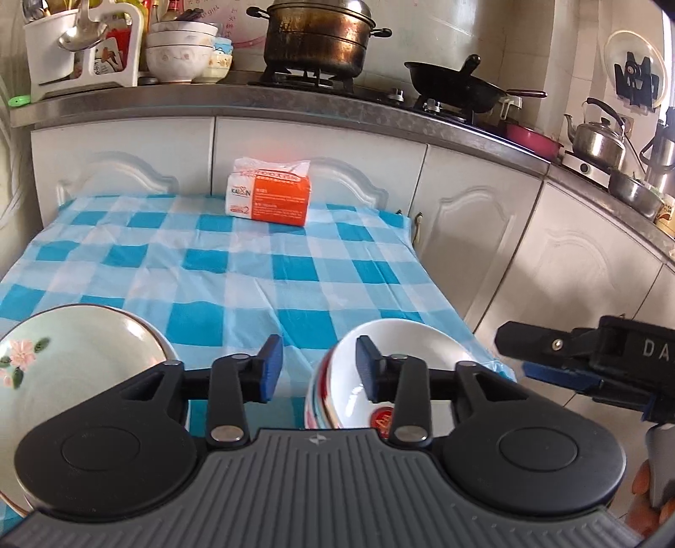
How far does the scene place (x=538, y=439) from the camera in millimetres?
48

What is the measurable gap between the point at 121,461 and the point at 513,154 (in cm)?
79.1

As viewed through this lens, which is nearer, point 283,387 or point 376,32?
point 283,387

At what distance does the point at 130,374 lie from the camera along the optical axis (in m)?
0.179

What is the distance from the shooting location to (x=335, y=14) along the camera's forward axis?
514 millimetres

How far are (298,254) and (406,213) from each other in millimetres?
329

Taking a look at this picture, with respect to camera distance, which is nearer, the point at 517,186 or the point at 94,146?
the point at 94,146

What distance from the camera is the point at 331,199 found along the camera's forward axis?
1.928 feet

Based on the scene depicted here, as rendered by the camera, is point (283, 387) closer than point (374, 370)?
No

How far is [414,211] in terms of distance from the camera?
647 mm

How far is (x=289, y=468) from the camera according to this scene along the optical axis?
50mm

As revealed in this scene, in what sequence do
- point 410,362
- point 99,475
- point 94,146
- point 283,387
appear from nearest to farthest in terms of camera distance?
point 99,475
point 410,362
point 283,387
point 94,146

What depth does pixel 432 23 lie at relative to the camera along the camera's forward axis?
835mm

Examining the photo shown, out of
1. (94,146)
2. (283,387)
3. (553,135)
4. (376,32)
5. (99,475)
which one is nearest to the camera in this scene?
(99,475)

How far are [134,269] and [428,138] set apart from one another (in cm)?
54.5

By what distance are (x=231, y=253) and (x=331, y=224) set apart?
18.8 cm

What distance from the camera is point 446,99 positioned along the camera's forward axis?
0.721 m

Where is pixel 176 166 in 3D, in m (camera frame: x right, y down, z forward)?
(-0.253, -0.174, 0.485)

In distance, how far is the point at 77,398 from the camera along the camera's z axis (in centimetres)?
15.1

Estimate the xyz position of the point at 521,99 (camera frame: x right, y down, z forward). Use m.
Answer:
(0.710, -0.598, 0.839)

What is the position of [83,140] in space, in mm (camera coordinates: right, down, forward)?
(-427, -226, 406)

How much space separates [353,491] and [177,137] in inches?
21.55

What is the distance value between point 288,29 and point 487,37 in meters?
0.916
